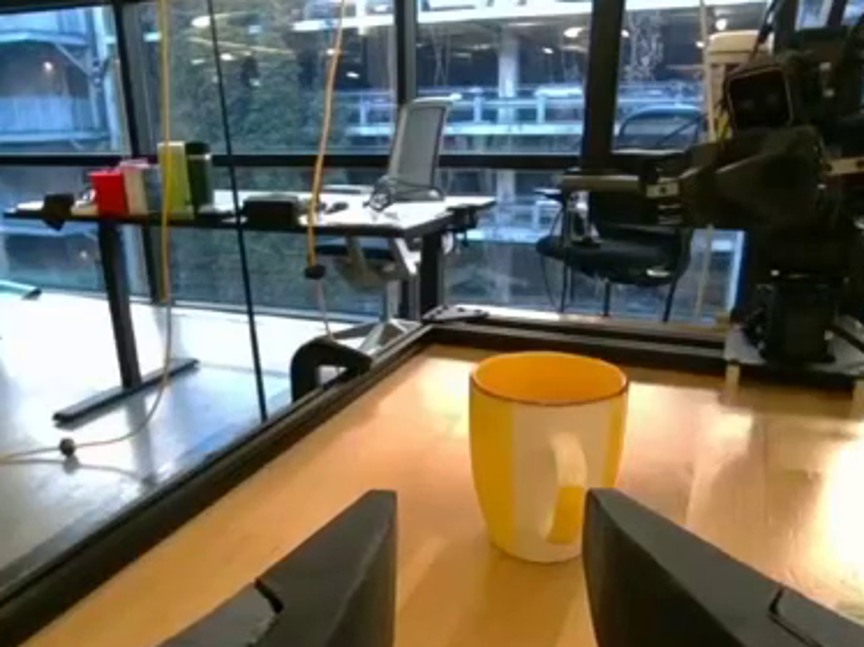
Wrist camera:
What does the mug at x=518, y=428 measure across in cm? 7.9
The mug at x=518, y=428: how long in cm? 12.2
